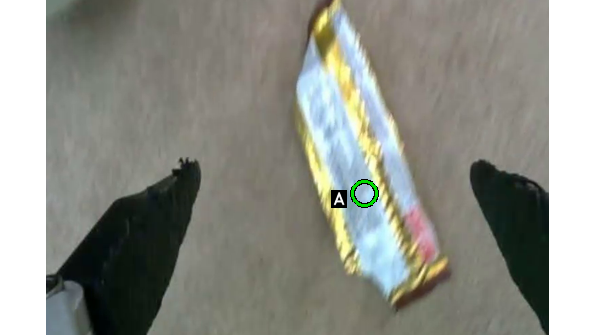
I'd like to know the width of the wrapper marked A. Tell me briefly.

Looks like 3.0 inches.

